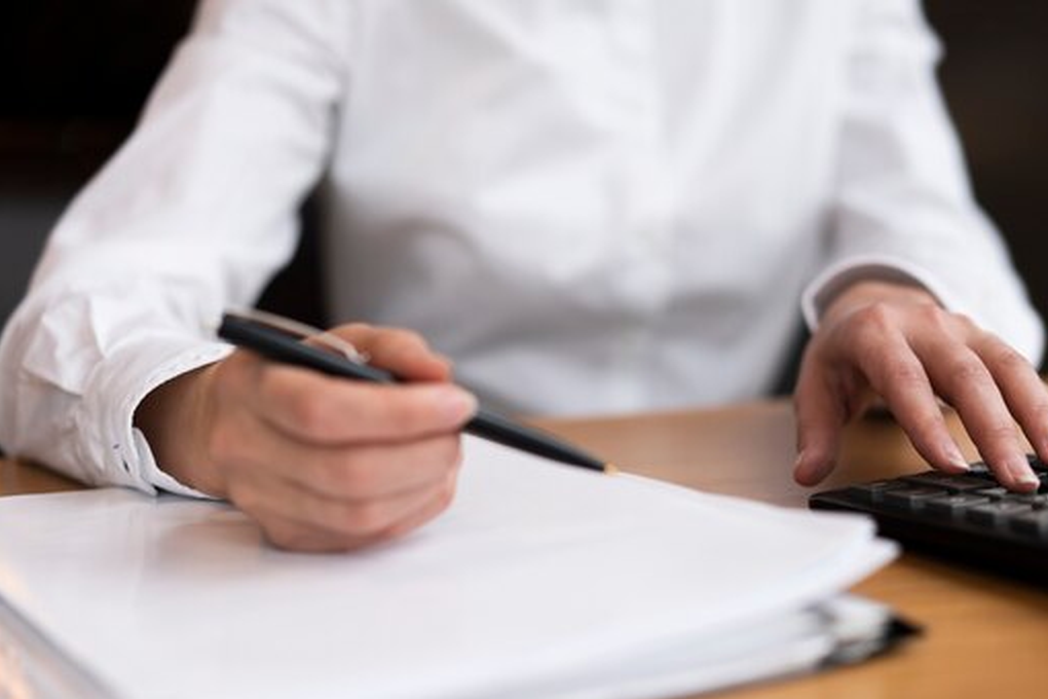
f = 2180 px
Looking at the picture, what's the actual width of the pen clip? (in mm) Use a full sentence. The width across the pen clip works out to 4 millimetres.
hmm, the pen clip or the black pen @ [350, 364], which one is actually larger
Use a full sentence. Out of the pen clip and the black pen @ [350, 364], the one that is bigger in person is the black pen.
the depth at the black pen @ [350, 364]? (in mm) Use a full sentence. The depth of the black pen @ [350, 364] is 647 millimetres.
